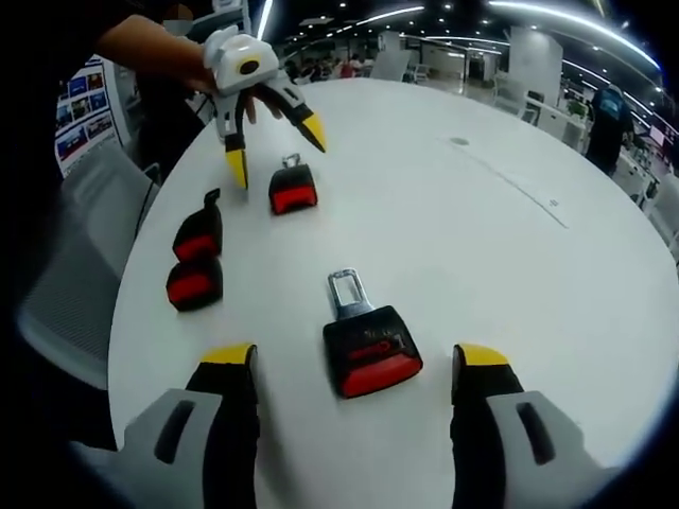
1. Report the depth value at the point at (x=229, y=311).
~15.9 centimetres
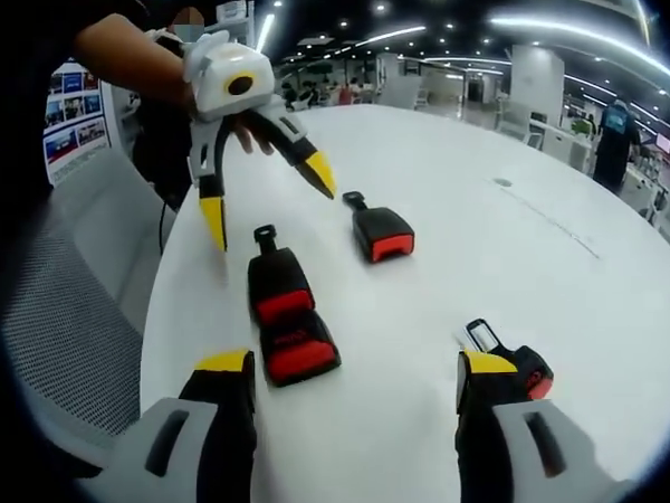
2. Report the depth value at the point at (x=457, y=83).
~373.8 centimetres
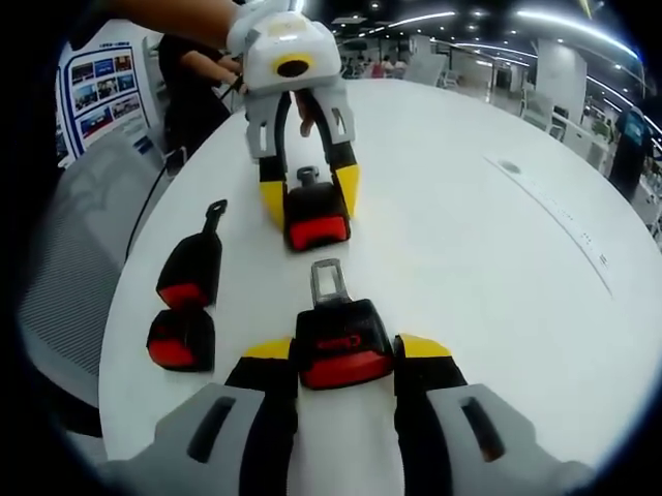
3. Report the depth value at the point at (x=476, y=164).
~28.0 centimetres
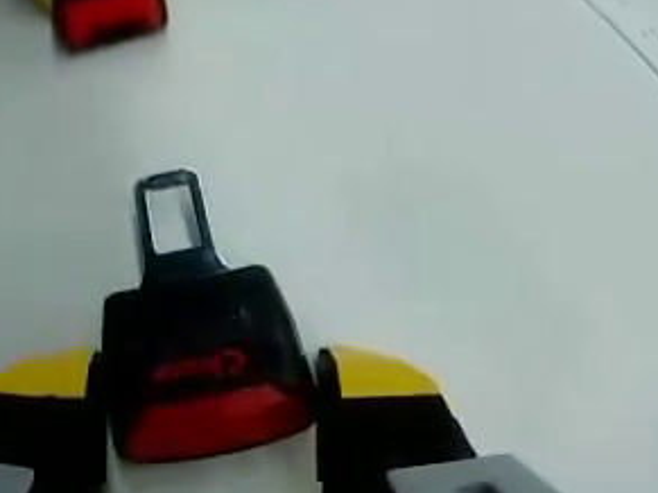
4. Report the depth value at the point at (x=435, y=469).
~7.4 centimetres
